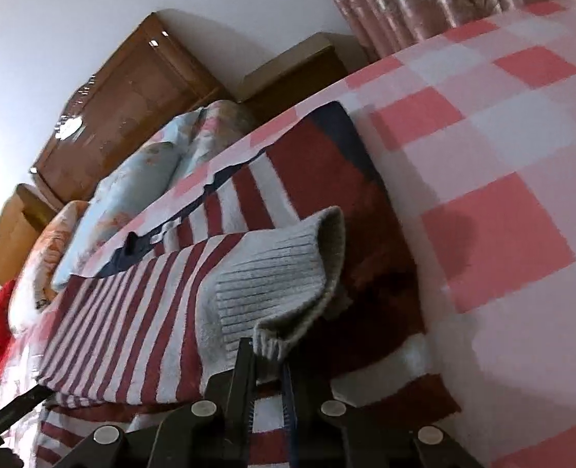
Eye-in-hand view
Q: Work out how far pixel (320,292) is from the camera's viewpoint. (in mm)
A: Around 119 mm.
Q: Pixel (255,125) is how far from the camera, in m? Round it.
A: Approximately 1.42 m.
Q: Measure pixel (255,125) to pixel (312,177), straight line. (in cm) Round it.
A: It's about 133 cm.
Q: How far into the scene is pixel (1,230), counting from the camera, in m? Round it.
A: Pixel (1,230) sits about 1.99 m away.
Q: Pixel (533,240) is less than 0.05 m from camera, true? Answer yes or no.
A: No.
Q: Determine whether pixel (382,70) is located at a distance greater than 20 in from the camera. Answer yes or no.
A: No.
